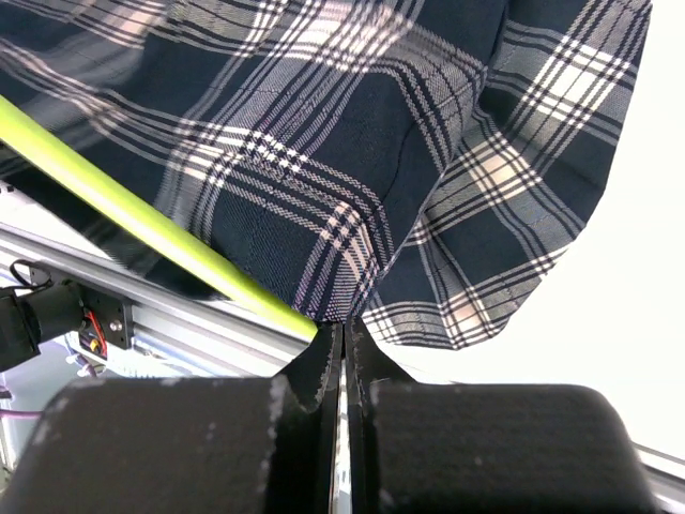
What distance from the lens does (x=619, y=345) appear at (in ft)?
0.920

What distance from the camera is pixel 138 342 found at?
0.506 meters

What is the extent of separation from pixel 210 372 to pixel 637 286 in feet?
1.307

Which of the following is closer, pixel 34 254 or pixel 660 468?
pixel 660 468

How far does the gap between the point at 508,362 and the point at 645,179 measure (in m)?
0.147

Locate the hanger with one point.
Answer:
(139, 220)

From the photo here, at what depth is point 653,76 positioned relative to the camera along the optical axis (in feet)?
0.695

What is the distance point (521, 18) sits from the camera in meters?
0.210

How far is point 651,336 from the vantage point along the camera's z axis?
10.66 inches

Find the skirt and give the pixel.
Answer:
(321, 161)

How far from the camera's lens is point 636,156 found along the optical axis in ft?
0.752

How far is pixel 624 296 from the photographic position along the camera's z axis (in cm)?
26.8

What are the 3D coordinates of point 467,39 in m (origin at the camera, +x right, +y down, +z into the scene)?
(0.055, -0.106, 0.202)

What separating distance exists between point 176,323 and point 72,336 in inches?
8.23

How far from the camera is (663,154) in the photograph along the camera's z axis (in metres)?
0.226

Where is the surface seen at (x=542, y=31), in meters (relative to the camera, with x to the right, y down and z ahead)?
(0.095, -0.115, 0.211)

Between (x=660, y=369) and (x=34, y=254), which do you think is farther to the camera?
(x=34, y=254)

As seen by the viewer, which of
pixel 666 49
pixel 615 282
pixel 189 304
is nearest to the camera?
pixel 666 49

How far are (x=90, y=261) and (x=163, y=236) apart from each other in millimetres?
454
